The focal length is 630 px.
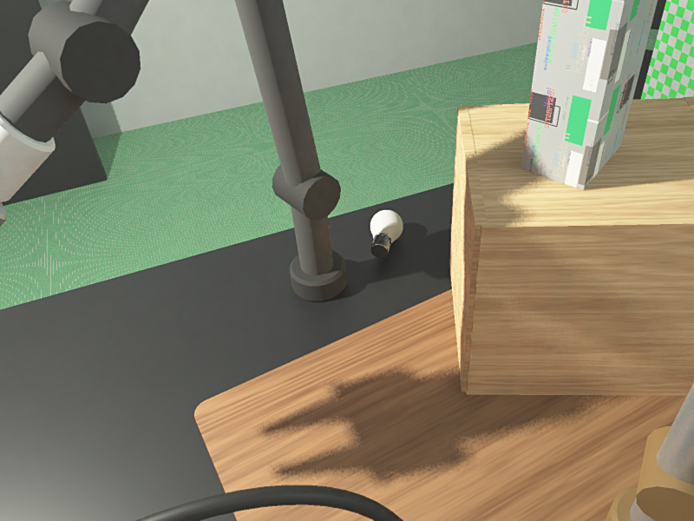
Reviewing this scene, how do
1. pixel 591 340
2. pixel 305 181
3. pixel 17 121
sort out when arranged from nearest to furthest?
1. pixel 17 121
2. pixel 591 340
3. pixel 305 181

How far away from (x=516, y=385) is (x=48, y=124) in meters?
0.51

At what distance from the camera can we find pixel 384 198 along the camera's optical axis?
2.40 meters

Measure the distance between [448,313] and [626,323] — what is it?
0.23m

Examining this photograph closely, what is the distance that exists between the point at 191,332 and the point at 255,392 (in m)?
0.14

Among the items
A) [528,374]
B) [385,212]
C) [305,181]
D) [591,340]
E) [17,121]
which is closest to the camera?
[17,121]

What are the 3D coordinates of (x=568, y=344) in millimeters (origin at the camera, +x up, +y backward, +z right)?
(-84, -630, 222)

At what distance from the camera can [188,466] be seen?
0.66 meters

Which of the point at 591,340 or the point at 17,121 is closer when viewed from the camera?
the point at 17,121

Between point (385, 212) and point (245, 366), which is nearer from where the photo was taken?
point (245, 366)

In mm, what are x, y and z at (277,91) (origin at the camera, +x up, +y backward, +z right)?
(169, -628, -70)

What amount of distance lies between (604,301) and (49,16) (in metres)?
0.52

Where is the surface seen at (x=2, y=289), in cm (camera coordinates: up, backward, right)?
(-10.0, -217.1, -119.1)

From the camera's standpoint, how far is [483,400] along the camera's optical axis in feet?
2.26

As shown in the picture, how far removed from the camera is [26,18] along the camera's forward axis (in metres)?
2.17

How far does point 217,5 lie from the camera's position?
271.8cm

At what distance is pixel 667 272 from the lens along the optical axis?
22.01 inches

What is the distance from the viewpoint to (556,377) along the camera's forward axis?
66.6 centimetres

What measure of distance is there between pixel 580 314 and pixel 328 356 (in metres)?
0.29

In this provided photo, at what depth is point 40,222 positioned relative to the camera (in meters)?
2.45

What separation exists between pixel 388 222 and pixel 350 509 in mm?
540

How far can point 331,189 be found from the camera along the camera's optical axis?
2.390 ft
